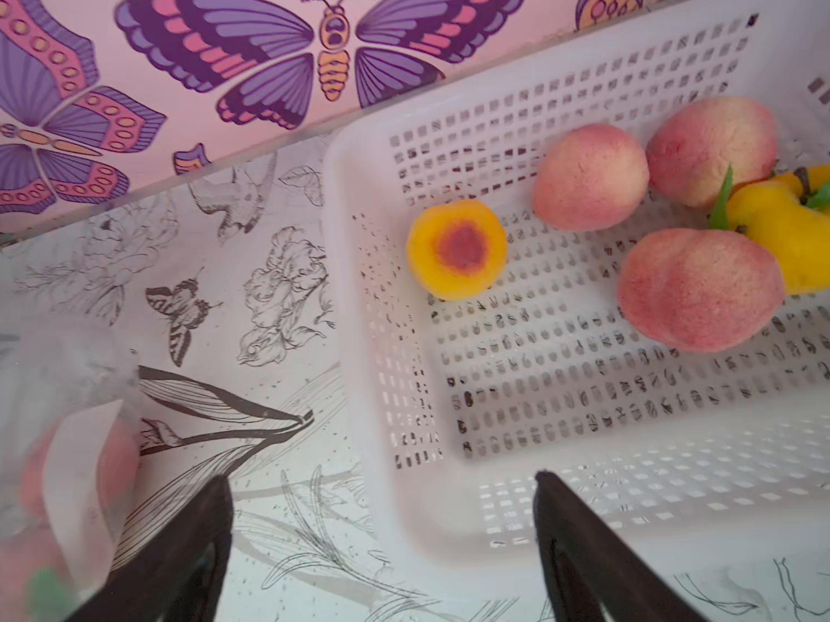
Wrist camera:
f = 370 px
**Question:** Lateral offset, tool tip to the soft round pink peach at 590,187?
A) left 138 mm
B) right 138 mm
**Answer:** B) right 138 mm

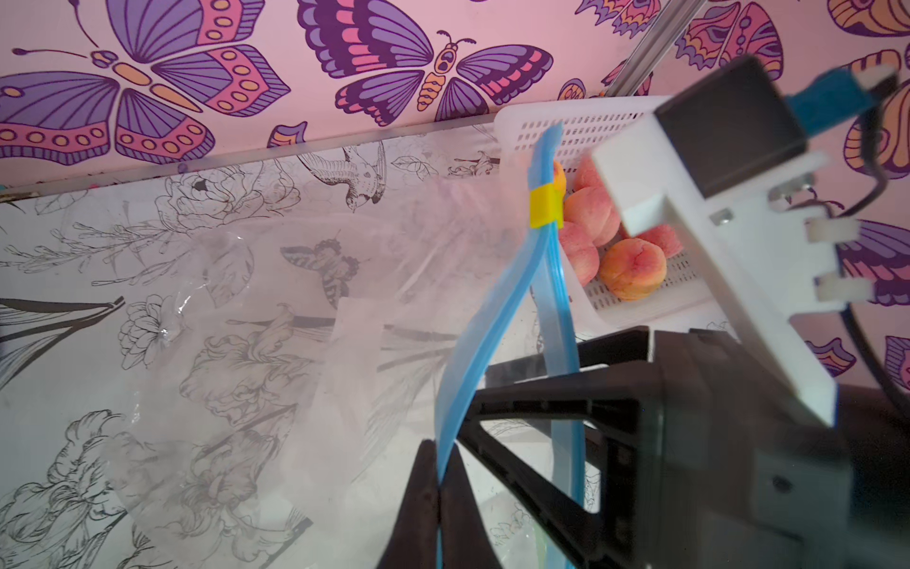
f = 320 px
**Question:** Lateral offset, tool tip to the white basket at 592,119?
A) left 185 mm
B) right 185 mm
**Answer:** B) right 185 mm

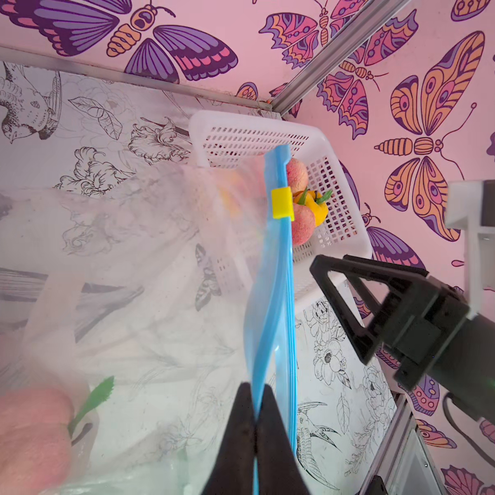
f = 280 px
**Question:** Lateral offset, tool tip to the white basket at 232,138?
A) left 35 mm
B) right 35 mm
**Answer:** A) left 35 mm

